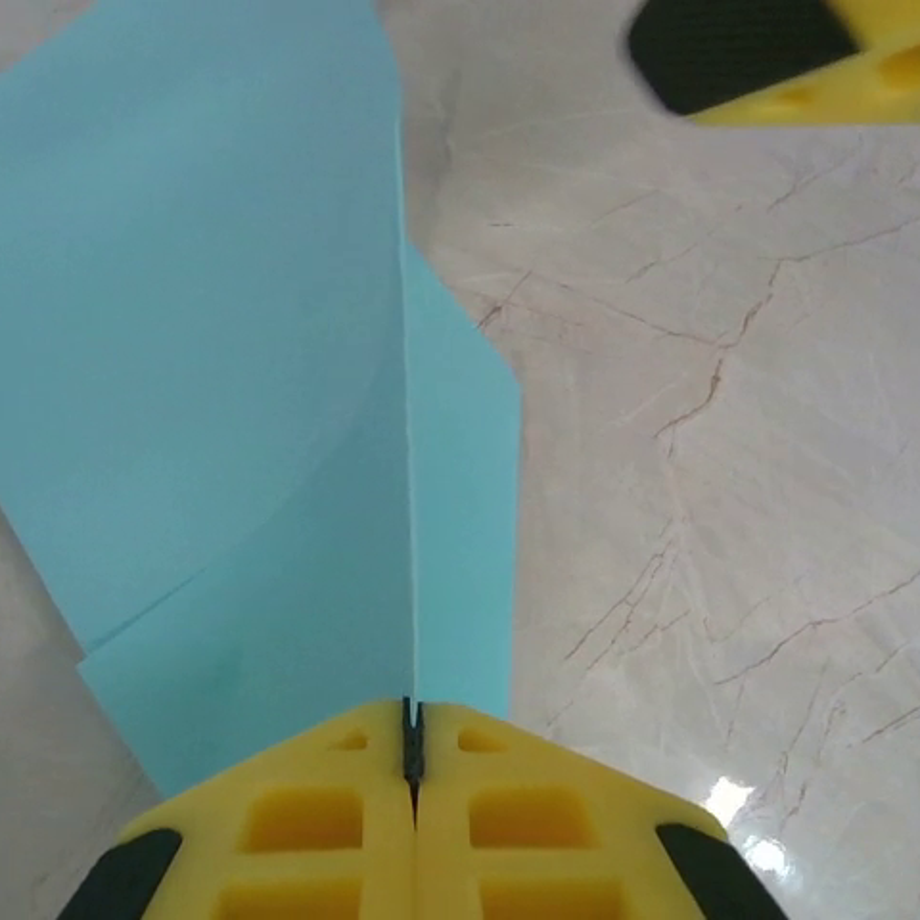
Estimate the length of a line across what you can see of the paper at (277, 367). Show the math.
Actual span ~ 9.6 cm
Edges: (6, 515), (436, 281)
Apparent span = sqrt((436 - 6)**2 + (515 - 281)**2) = 490 px
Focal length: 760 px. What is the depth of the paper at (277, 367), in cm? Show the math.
Depth = focal length * actual span / apparent span = 760 * 9.6 / 490 = 14.9 cm
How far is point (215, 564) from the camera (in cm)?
13.2
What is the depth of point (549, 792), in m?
0.07
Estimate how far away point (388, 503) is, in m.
0.14
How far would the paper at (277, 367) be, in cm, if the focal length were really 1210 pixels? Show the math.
Depth = focal length * actual span / apparent span = 1210 * 9.6 / 490 = 23.7 cm
